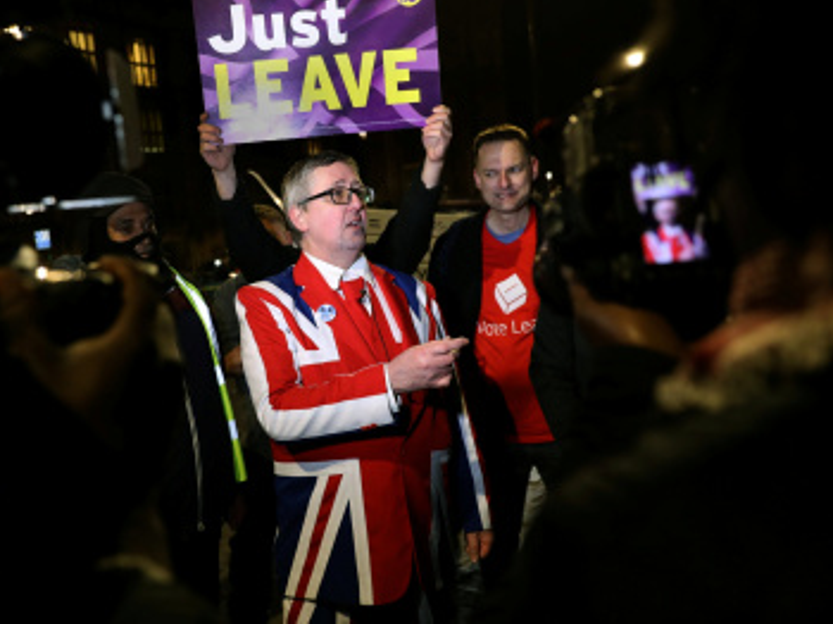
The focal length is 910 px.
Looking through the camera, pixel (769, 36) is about 67.9 cm away.
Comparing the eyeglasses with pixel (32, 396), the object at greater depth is the eyeglasses.
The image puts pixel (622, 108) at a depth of 76.0 cm.
